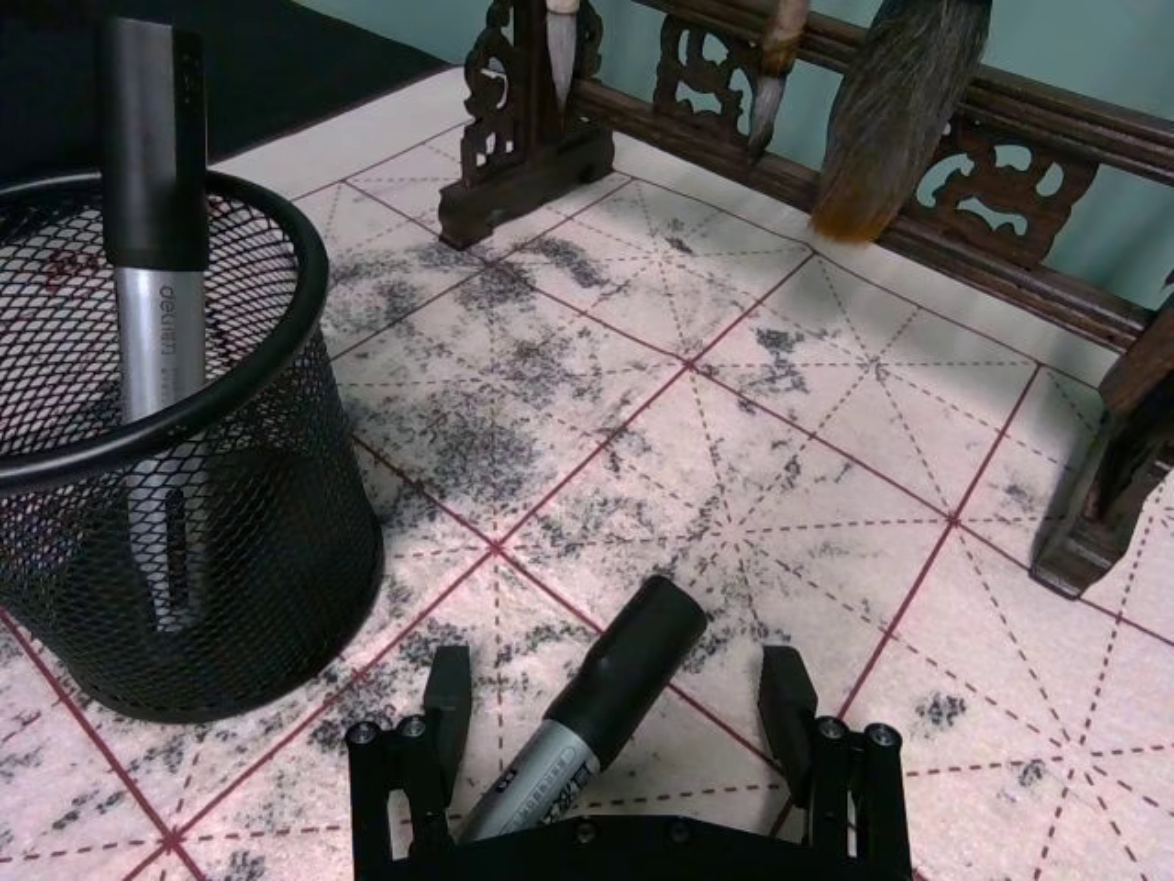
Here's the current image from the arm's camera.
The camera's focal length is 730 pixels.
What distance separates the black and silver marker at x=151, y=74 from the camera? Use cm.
Close to 13.3 cm.
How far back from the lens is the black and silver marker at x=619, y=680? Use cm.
Estimated at 16.7 cm.
